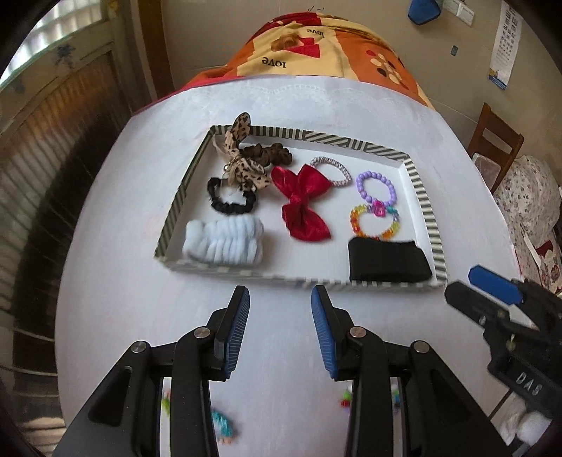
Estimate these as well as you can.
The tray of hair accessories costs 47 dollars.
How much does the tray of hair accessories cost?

47 dollars

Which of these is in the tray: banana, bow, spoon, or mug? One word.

Bow

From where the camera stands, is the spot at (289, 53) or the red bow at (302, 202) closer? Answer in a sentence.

Pretty sure it's the red bow at (302, 202).

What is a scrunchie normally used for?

It is used to tie back or hold hair.

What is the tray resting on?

A white table

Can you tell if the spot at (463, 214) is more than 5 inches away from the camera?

yes

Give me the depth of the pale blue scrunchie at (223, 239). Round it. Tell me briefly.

Roughly 8 inches.

